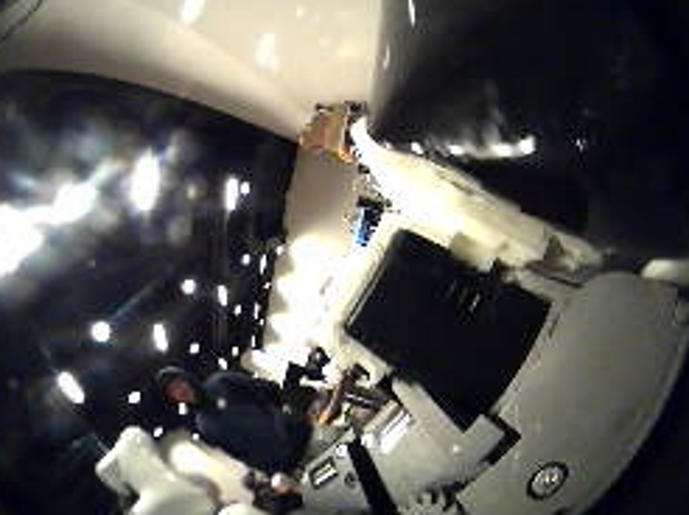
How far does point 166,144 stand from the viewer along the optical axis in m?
2.221

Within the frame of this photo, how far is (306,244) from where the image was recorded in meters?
6.339

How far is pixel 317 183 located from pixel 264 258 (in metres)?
2.792

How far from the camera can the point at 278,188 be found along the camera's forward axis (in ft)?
18.528

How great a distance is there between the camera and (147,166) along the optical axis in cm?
186.5

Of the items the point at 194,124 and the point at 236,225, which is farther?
the point at 236,225

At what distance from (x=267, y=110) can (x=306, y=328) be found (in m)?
6.123

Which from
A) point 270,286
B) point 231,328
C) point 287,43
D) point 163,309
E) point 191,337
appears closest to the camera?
point 287,43

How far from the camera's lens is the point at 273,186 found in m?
5.365

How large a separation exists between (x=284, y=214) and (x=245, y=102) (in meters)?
4.333

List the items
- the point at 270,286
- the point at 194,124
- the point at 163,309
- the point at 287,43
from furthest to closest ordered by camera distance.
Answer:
the point at 270,286 → the point at 163,309 → the point at 194,124 → the point at 287,43

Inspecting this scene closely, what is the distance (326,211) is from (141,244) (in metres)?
4.613

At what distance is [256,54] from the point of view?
3.116ft

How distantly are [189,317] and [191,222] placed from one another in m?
2.223

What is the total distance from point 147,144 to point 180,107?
0.821 meters

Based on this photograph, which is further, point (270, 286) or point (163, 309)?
point (270, 286)

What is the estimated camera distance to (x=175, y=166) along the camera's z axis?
2538 millimetres

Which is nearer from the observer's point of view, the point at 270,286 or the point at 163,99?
the point at 163,99

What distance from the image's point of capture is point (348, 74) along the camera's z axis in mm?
1131

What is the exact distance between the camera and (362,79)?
1181mm

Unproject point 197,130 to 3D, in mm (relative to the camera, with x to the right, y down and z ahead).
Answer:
(-2470, -2139, 2641)

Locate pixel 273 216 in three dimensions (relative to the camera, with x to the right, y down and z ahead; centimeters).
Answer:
(-207.4, -116.8, 585.4)

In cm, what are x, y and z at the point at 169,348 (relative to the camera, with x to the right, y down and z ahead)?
(-370.6, 214.0, 349.5)
